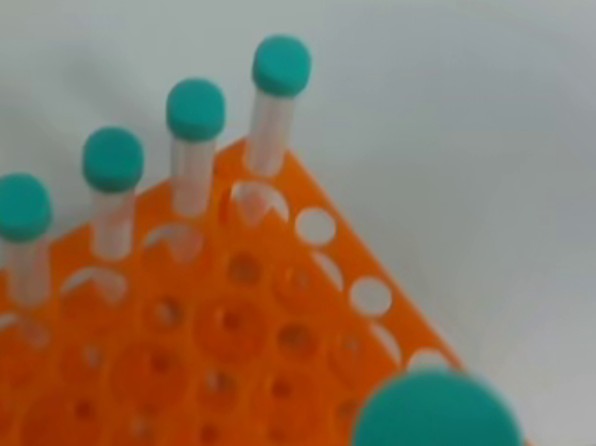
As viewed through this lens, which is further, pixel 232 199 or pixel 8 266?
pixel 232 199

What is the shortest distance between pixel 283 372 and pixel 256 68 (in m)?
0.116

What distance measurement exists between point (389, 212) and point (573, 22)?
0.154 meters

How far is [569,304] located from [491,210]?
2.15 inches

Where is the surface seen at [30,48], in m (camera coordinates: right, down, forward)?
(-0.126, -0.083, 0.518)

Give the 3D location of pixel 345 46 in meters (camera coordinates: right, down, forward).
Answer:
(0.023, -0.086, 0.545)

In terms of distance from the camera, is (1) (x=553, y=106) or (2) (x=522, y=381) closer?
(2) (x=522, y=381)

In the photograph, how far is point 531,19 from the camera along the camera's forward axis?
1.869ft

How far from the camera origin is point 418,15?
0.562 meters

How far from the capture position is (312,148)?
512mm

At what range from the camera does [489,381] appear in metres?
0.463

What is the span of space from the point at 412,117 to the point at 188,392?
0.187 meters

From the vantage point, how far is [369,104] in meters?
0.529

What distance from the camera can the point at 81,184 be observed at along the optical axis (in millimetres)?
484

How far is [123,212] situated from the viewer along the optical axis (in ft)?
1.278

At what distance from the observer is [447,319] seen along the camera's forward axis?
1.560 feet

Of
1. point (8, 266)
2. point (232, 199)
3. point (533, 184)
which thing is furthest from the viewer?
point (533, 184)

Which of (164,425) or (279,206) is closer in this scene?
(164,425)

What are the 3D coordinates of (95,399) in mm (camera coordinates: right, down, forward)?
(-75, 66, 405)

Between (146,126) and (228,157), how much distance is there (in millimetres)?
66

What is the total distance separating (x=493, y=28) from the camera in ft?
1.848

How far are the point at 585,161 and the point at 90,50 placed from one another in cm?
23.8

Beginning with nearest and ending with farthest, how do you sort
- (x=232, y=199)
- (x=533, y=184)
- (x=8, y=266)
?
(x=8, y=266), (x=232, y=199), (x=533, y=184)
